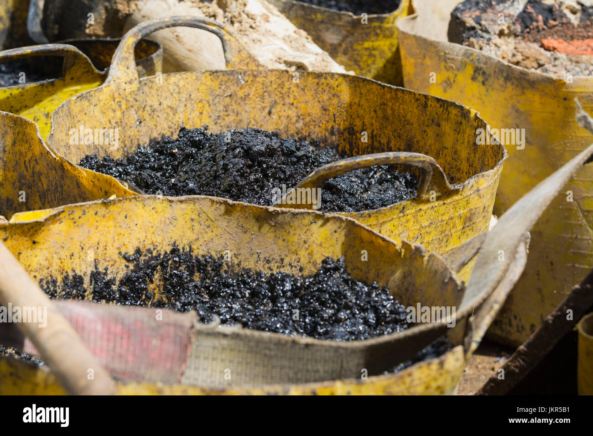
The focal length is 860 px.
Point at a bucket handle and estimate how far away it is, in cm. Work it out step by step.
Position in the image: (415, 160)
Endpoints: (275, 205), (458, 187)
Apparent size = √((458 - 275)² + (205 - 187)²) = 184 px
True size ≈ 15.5 cm
Depth = focal length × true size / apparent size = 860 × 15.5 / 184 = 72.4 cm
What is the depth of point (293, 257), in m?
0.729
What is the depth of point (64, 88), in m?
1.028
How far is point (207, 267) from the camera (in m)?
0.739
